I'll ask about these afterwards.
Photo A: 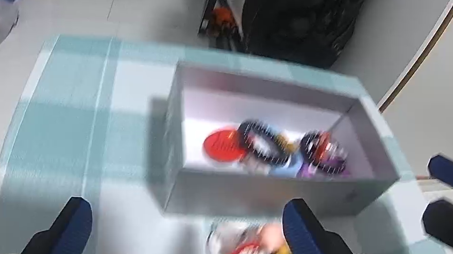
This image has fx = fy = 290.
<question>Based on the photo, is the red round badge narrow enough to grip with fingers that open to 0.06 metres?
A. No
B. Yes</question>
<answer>B. Yes</answer>
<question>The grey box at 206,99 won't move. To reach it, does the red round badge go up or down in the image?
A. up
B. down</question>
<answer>A. up</answer>
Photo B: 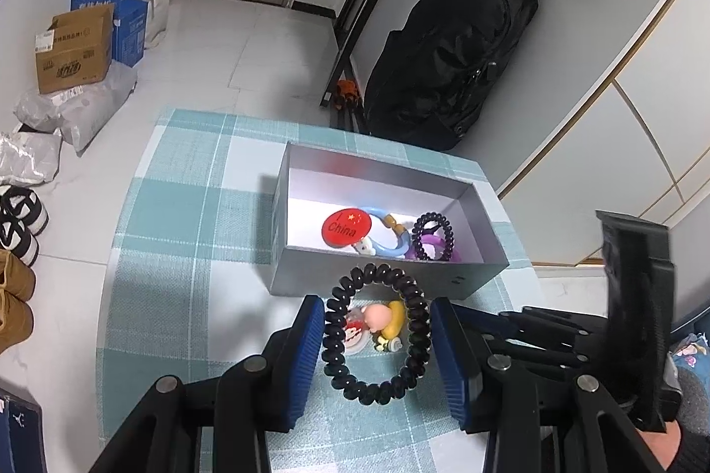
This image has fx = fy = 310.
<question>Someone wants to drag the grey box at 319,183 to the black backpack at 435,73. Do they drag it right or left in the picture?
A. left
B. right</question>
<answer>B. right</answer>
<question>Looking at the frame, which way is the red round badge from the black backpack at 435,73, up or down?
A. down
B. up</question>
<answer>A. down</answer>
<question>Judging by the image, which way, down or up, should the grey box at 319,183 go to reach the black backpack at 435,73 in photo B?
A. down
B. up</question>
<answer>B. up</answer>
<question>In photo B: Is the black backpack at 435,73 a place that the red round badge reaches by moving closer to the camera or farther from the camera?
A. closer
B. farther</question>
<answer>B. farther</answer>
